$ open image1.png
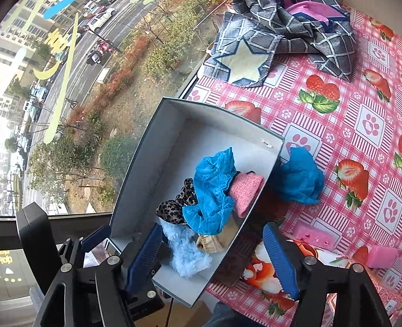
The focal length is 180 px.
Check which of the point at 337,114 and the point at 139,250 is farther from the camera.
The point at 337,114
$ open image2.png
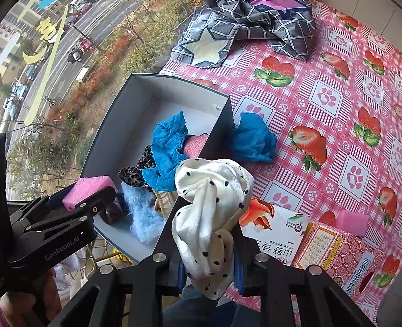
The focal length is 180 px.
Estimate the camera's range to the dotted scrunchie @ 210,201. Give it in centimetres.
8.5cm
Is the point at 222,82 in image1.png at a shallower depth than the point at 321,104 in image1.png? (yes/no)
No
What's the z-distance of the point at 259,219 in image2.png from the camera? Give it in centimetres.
22.4cm
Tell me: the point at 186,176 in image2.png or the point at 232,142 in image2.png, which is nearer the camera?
The point at 186,176 in image2.png
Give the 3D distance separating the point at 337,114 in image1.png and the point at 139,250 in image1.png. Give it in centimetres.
36.4cm
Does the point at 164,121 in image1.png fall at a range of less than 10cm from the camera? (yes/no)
No
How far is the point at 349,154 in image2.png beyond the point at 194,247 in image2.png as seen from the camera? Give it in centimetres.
17.9cm
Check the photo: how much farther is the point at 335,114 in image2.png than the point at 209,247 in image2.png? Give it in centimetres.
19.7cm
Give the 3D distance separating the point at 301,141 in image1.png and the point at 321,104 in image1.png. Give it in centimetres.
9.2cm
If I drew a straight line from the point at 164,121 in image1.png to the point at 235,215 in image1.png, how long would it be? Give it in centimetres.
20.4cm
